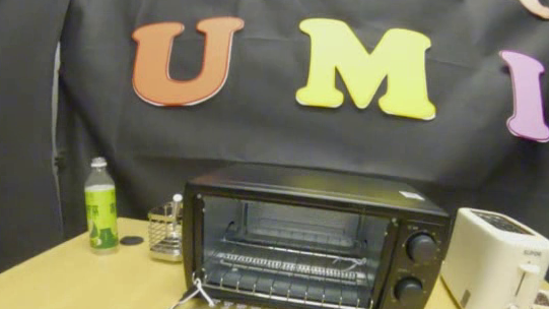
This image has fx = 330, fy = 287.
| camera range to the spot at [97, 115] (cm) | 81.9 |
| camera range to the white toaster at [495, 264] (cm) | 36.6 |
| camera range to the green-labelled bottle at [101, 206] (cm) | 53.8 |
